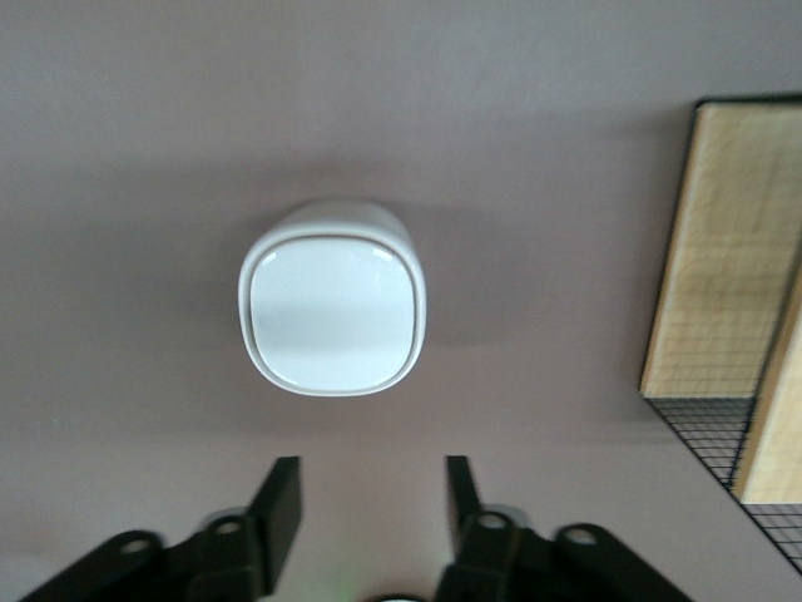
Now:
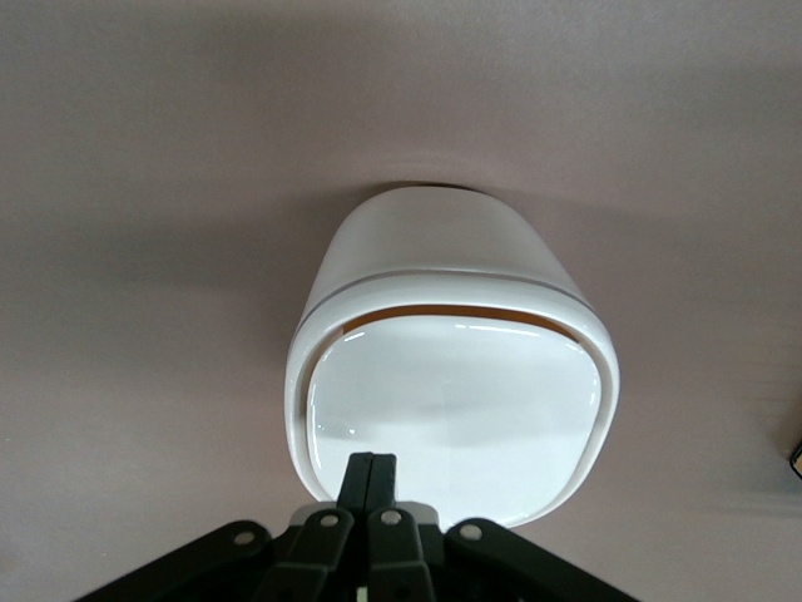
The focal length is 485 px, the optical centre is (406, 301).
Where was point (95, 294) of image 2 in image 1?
[122, 297]
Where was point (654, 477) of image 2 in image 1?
[542, 415]
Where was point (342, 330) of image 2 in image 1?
[264, 254]
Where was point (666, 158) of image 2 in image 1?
[479, 172]
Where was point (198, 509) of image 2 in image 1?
[195, 478]
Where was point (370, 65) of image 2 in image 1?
[290, 134]
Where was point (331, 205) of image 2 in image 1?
[275, 221]
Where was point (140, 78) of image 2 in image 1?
[156, 153]
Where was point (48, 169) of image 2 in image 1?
[97, 213]
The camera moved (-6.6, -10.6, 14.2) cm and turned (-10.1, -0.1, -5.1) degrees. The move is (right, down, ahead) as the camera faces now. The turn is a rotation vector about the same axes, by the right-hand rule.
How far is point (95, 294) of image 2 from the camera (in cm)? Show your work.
Match in image 1: (122, 297)
Lens distortion: small
With the camera's turn undone = (122, 297) rotated by (10.1, 0.1, 5.1) degrees = (122, 185)
Disparity in y = 185 - 294 = -109 px
Pixels from centre = 185 - 301 = -116 px
Depth = (focal length * move down - pixels from centre * move ahead) / disparity = (485 * (-10.6) - (-116) * 14.2) / (-109) = (-5141 - (-1647.2)) / (-109) = -3493.8 / (-109) = 32.1 cm
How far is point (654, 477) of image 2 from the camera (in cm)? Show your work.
Match in image 1: (542, 415)
Lens distortion: small
With the camera's turn undone = (542, 415) rotated by (10.1, 0.1, 5.1) degrees = (533, 339)
Disparity in y = 339 - 477 = -138 px
Pixels from centre = 339 - 301 = 38 px
Depth = (focal length * move down - pixels from centre * move ahead) / disparity = (485 * (-10.6) - 38 * 14.2) / (-138) = (-5141 - 539.6) / (-138) = -5680.6 / (-138) = 41.2 cm
